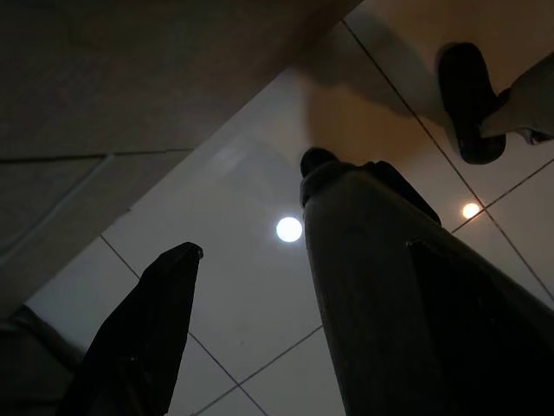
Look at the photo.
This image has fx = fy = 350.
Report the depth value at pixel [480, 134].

Around 55.6 cm.

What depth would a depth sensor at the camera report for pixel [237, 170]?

I'd estimate 60.8 cm.

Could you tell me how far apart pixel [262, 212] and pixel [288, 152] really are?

I'd say 11.7 cm.

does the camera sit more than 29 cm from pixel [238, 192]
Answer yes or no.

yes

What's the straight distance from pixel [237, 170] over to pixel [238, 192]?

Around 4.0 cm.

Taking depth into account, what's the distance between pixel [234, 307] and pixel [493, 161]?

About 54.2 cm apart.

